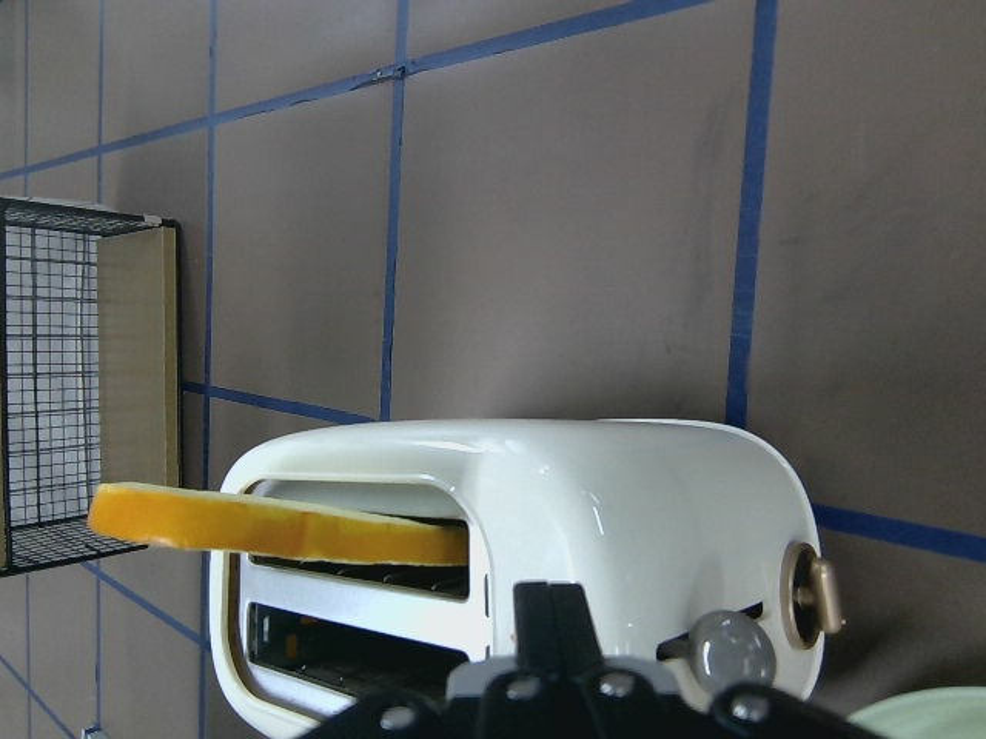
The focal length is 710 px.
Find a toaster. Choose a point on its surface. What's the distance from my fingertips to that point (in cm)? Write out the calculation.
Where the fingertips would meet: at (550, 632), depth: about 16.0 cm
Toaster: at (680, 522), depth: about 21.7 cm
Forward = object depth - fingertip depth = 21.7 - 16.0 = 5.7 cm
Right of the fingertips: about 4.3 cm
Down from the fingertips: about -1.2 cm
Distance = sqrt(forward^2 + right^2 + down^2) = sqrt(5.7^2 + 4.3^2 + (-1.2)^2) = 7.2 cm
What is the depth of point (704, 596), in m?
0.213
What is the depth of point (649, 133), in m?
0.361
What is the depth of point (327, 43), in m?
0.525
